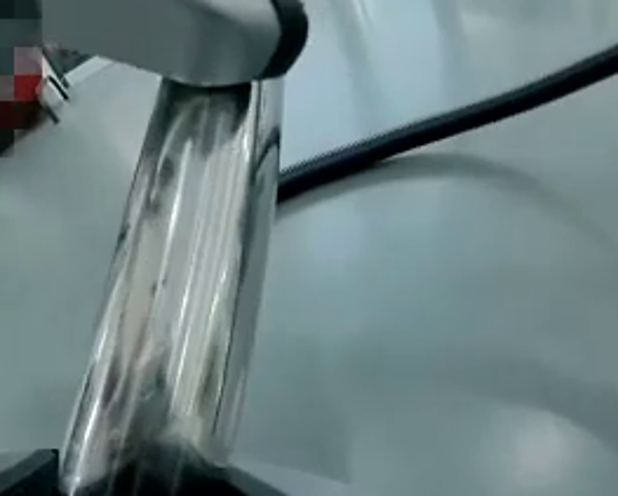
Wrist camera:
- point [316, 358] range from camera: 0.35 metres
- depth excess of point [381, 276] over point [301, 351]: 0.06 metres
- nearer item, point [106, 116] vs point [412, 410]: Point [412, 410]
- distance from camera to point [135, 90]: 1.14 metres
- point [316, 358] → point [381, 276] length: 0.12 metres
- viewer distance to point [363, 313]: 0.38 metres
